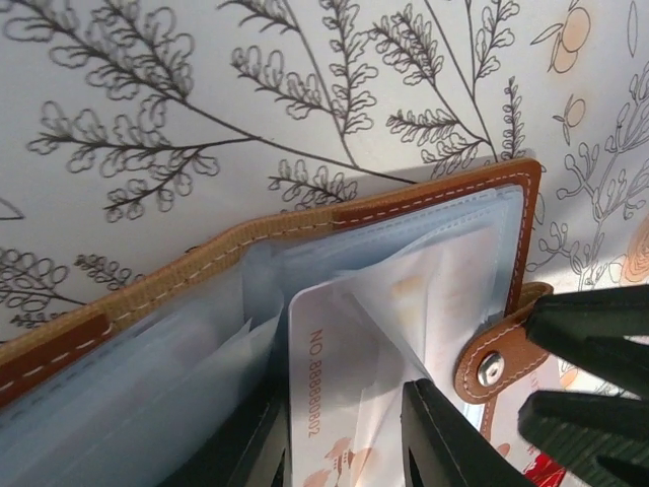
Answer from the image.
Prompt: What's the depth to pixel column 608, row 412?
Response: approx. 3.4 in

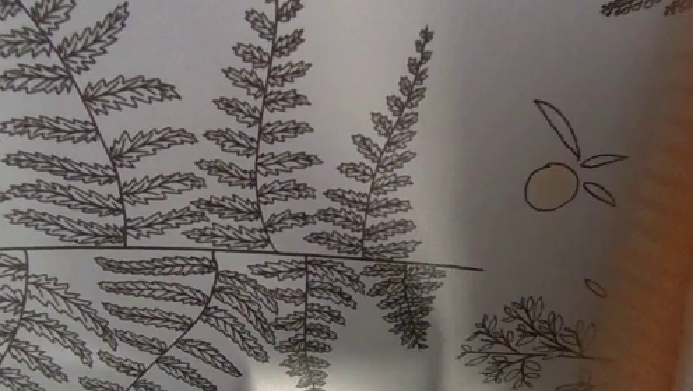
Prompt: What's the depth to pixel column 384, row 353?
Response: approx. 3.8 in

